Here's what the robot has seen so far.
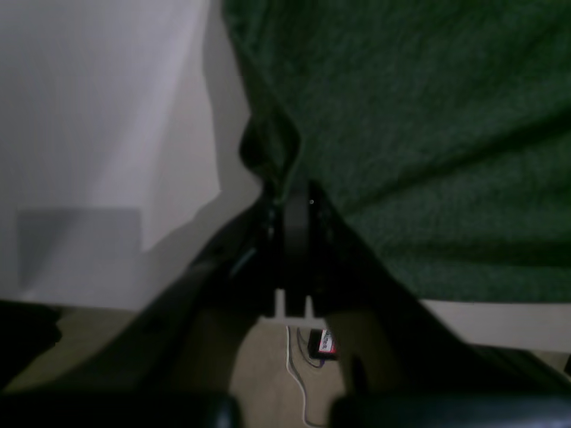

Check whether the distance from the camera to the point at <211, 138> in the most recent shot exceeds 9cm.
Yep

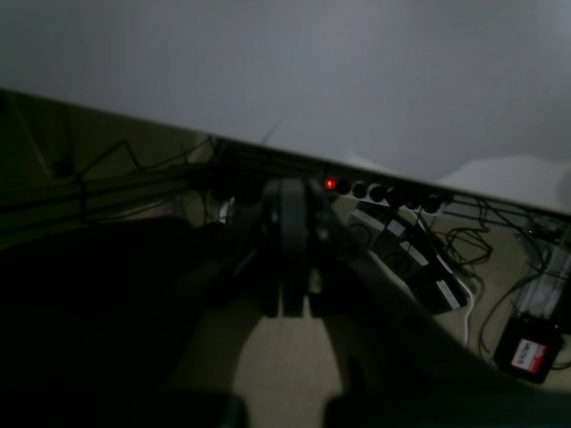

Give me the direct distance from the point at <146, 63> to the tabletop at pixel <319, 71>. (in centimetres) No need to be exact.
9cm

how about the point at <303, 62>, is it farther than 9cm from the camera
Yep

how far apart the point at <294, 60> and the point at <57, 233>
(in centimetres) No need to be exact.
47cm

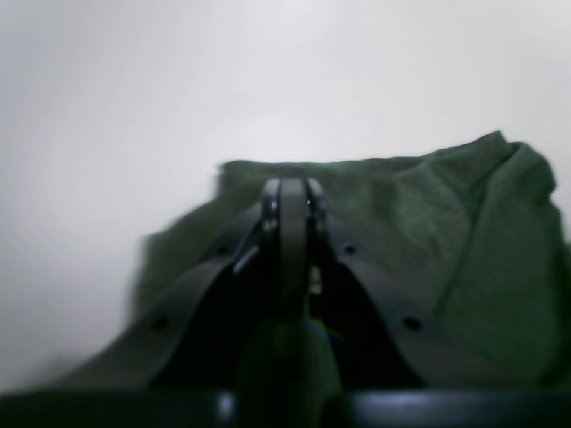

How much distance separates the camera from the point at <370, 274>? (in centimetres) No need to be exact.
8cm

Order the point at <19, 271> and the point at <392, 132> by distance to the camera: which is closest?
The point at <19, 271>

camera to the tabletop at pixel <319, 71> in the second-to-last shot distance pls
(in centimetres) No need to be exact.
13cm

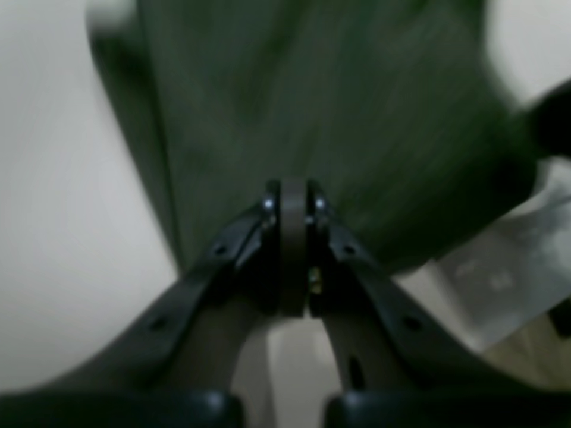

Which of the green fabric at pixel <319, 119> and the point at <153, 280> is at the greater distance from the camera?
The green fabric at pixel <319, 119>

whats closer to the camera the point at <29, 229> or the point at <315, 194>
The point at <315, 194>

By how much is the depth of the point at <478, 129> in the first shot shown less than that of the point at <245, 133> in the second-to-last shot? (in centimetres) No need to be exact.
5cm

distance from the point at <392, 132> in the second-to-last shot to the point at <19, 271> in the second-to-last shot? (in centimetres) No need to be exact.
20cm

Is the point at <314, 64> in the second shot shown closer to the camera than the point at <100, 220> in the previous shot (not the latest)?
Yep

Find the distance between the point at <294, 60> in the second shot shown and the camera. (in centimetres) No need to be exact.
13cm

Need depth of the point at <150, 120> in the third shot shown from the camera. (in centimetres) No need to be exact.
17cm

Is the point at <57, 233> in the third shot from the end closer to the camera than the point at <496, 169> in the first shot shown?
Nope

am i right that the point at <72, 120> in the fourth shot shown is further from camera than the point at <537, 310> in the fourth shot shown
Nope

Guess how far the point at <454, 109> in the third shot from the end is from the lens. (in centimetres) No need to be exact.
12cm

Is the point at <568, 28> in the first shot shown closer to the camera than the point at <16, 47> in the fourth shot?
Yep

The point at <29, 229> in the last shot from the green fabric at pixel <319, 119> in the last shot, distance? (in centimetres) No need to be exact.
15cm

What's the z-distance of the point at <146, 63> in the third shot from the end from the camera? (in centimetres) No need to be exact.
16cm

